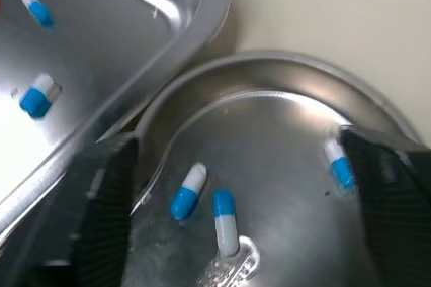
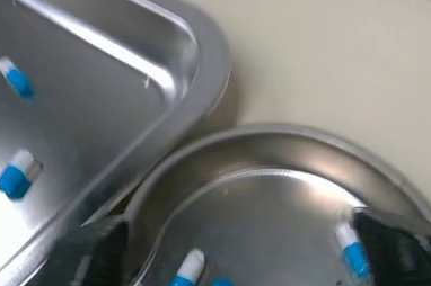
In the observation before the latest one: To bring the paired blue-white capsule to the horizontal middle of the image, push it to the right.
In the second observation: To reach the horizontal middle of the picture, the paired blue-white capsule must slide right.
